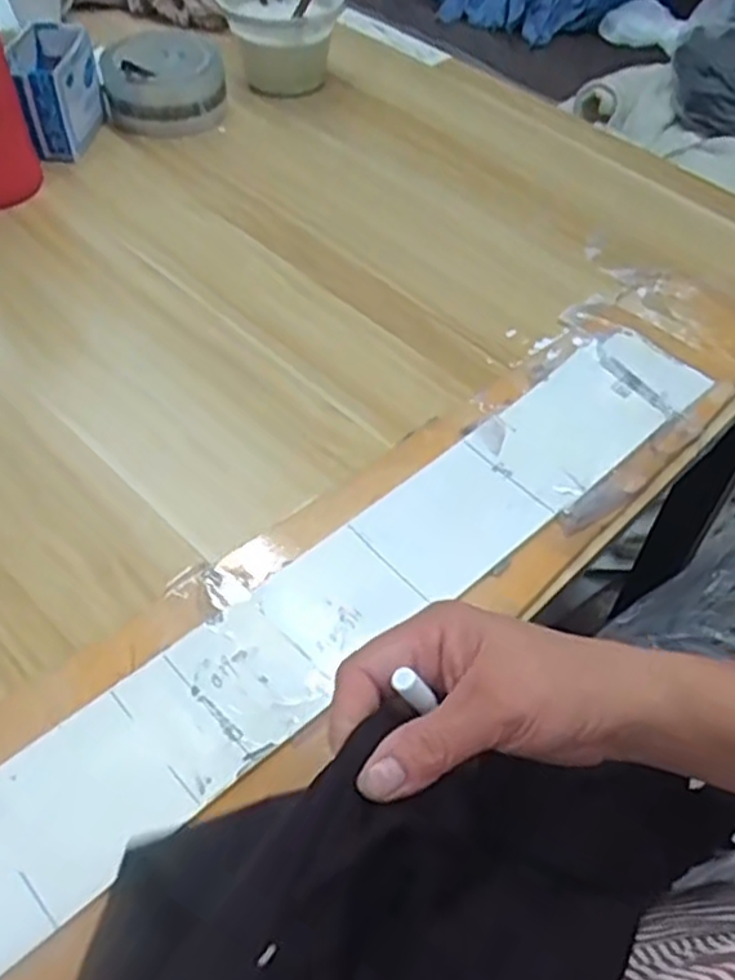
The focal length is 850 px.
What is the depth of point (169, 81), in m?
0.698
